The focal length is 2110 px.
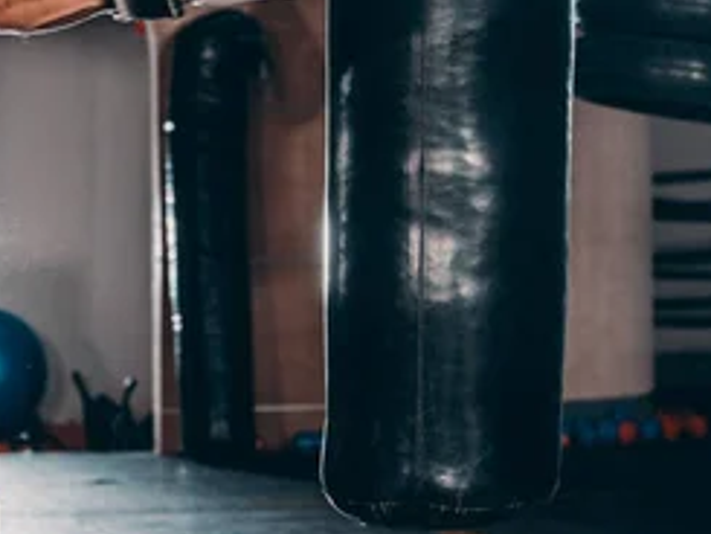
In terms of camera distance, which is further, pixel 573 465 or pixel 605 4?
pixel 573 465

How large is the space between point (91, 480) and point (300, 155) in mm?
1907

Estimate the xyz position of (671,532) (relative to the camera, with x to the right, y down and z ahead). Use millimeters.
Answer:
(941, 789, 6305)

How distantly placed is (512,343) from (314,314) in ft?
20.6

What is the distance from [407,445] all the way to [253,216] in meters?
6.17

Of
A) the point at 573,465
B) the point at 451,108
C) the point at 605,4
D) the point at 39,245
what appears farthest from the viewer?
the point at 39,245

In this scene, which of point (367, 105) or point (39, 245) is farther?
point (39, 245)

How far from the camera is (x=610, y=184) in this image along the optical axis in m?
9.46

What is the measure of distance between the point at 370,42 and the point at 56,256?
26.9ft

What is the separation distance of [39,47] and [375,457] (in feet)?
27.2

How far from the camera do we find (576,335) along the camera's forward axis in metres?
9.52

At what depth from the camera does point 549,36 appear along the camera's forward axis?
326cm

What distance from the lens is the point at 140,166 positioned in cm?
1138

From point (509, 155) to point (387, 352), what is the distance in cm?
35

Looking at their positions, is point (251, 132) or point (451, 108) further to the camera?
point (251, 132)

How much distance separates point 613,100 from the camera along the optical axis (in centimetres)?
444

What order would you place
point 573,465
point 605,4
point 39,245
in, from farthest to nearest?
point 39,245, point 573,465, point 605,4

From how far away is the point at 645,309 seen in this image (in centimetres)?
964

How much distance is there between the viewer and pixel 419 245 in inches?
126

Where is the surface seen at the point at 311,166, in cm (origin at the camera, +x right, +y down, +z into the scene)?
(-19, -45, 940)

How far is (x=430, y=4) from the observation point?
125 inches

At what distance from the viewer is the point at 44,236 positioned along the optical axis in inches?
444

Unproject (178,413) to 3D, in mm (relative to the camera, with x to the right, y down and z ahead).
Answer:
(-780, 645, 9365)
